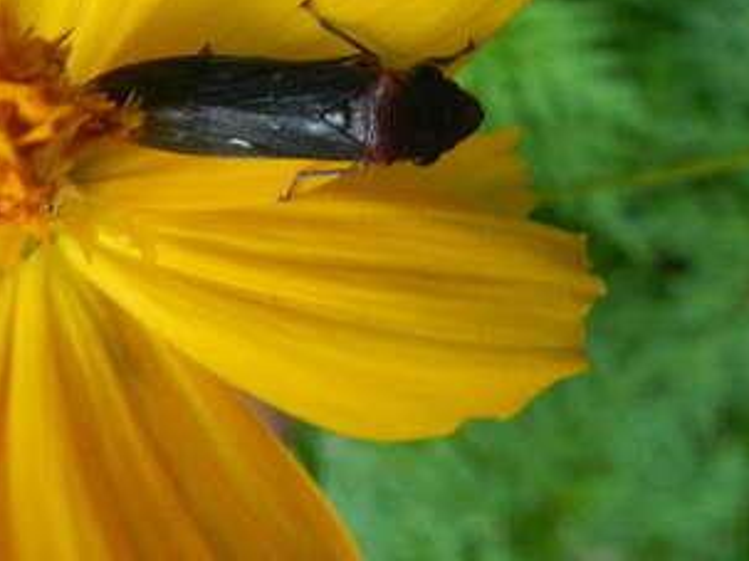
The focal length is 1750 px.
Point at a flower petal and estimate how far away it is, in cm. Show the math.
Location: (364, 302)
Endpoints: (87, 273), (582, 317)
Size in pixels = √((582 - 87)² + (317 - 273)²) = 497 px
Real size ≈ 1.7 cm
Distance = focal length · real size / size in pixels = 1750 · 1.7 / 497 = 6.0 cm
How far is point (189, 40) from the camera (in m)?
0.06
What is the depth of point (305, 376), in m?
0.06
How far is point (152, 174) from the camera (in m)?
0.06
